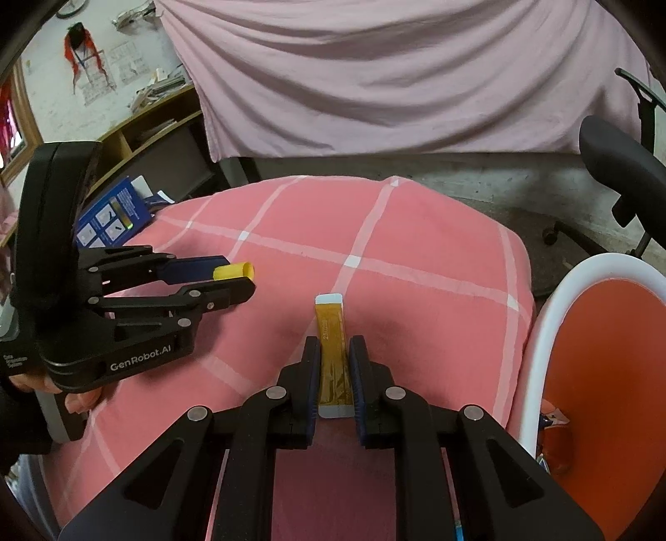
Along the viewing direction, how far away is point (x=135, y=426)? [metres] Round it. 0.10 metres
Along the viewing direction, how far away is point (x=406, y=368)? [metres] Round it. 0.11 metres
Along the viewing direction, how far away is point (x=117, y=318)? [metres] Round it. 0.09 metres
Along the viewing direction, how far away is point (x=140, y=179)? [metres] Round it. 0.33 metres
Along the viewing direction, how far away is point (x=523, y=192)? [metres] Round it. 0.74 metres
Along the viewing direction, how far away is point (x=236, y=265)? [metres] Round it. 0.18 metres
